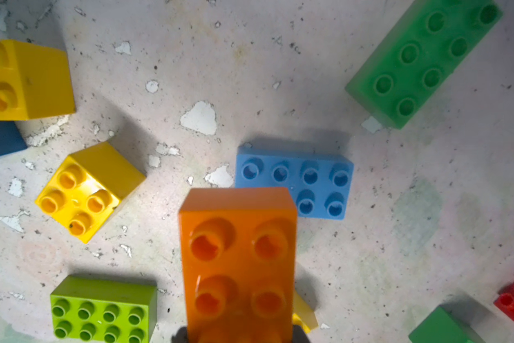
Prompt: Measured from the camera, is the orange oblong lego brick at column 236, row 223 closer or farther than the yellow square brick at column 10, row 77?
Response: closer

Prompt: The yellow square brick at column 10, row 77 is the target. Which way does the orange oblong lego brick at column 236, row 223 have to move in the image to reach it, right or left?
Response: left

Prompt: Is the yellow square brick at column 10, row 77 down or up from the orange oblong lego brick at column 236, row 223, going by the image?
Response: up

